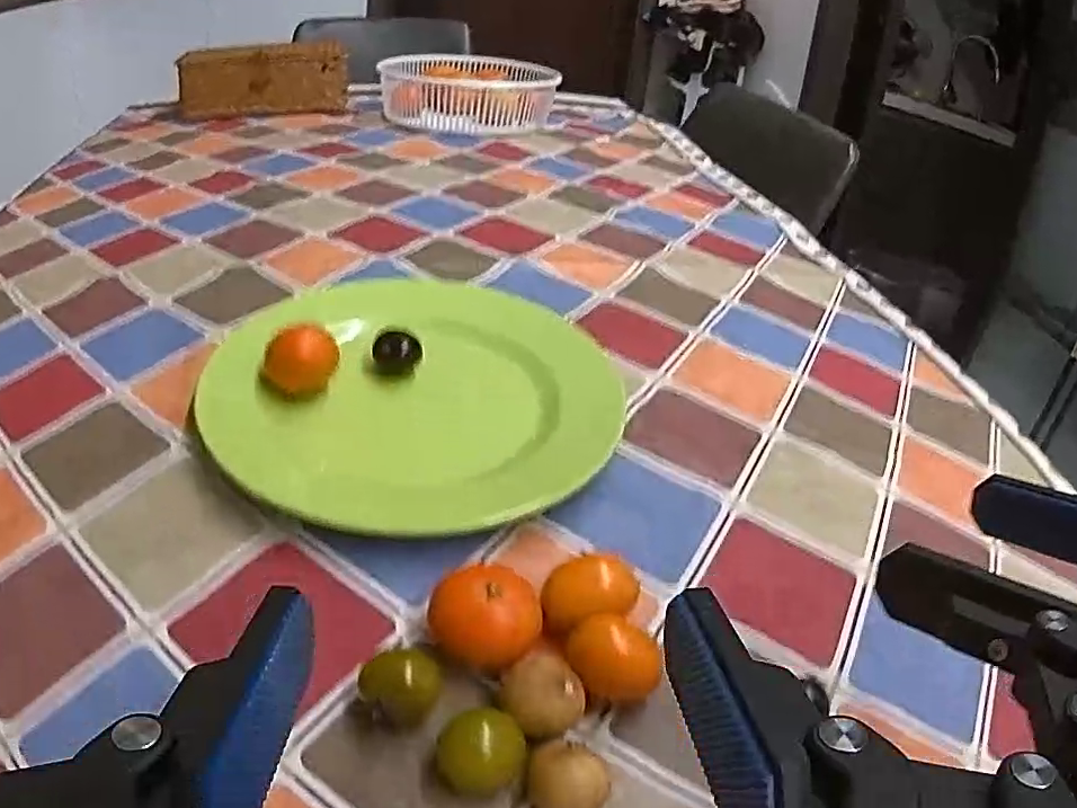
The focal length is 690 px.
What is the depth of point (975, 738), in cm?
21.8
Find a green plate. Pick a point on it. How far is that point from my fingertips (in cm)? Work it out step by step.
Where the fingertips would meet: pixel (487, 602), depth ≈ 13.1 cm
Green plate: pixel (453, 486), depth ≈ 31.0 cm
Forward = object depth - fingertip depth = 31.0 - 13.1 = 17.9 cm
Right of the fingertips ≈ -1.6 cm
Down from the fingertips ≈ -0.6 cm
Total distance = sqrt(forward^2 + right^2 + down^2) = sqrt(17.9^2 + (-1.6)^2 + (-0.6)^2) = 18.0 cm
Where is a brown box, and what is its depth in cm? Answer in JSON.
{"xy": [261, 77], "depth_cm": 87.5}
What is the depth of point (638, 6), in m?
2.08
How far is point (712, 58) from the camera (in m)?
1.92
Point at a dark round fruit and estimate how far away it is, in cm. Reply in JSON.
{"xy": [397, 351], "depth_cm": 37.2}
